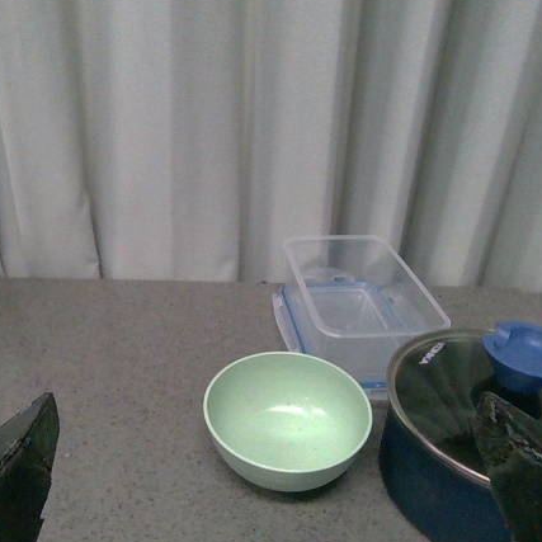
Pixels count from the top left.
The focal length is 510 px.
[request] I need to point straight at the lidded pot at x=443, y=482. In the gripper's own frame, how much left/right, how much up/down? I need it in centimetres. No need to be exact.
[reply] right 15 cm / down 21 cm
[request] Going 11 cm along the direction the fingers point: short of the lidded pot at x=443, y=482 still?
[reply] yes
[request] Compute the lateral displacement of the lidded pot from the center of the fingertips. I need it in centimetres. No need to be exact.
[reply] right 15 cm
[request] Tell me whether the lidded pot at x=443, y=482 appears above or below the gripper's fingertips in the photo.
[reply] below
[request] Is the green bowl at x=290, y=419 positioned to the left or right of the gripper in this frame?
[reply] right
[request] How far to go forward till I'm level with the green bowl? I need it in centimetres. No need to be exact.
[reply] approximately 27 cm
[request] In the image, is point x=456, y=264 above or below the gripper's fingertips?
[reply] above
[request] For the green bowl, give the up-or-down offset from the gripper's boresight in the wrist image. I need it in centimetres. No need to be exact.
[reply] down 26 cm
